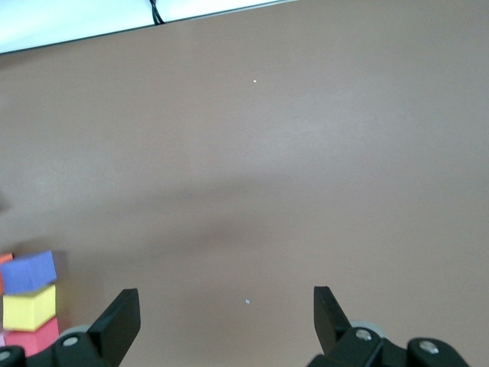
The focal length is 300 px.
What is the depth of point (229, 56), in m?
0.552
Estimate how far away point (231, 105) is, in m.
0.560
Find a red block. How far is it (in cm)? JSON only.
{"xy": [34, 342], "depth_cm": 56.1}
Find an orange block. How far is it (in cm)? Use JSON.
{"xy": [5, 258], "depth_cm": 58.7}
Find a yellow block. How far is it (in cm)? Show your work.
Pixel: (27, 311)
Opposite edges: (29, 292), (29, 330)
Apparent size = 330 - 292 = 38 px
Real size: about 7.1 cm
Depth = focal length * real size / apparent size = 300 * 7.1 / 38 = 56.1 cm
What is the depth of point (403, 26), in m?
0.529
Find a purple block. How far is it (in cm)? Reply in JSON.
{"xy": [27, 273], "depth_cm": 54.2}
